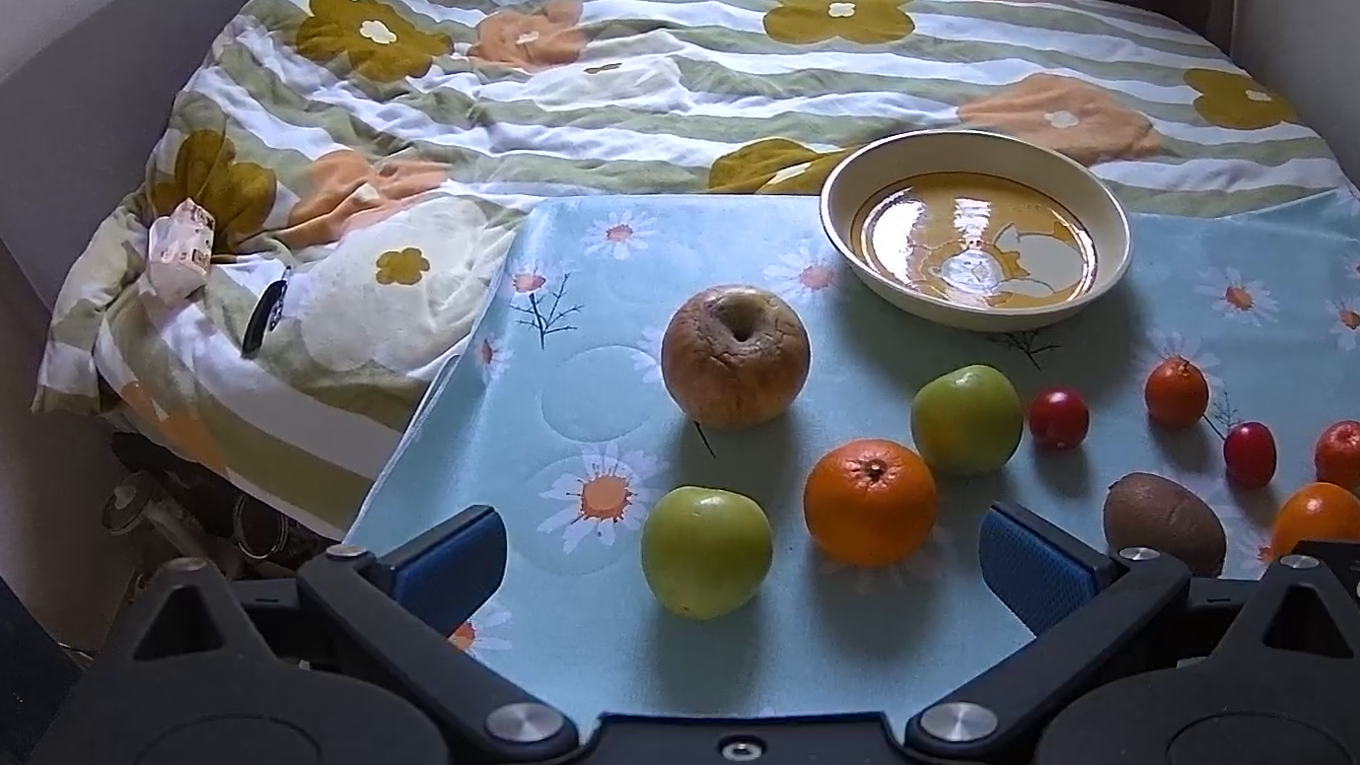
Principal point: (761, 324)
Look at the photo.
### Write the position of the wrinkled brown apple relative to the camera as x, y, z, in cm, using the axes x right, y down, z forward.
(-0.3, 0.6, 33.9)

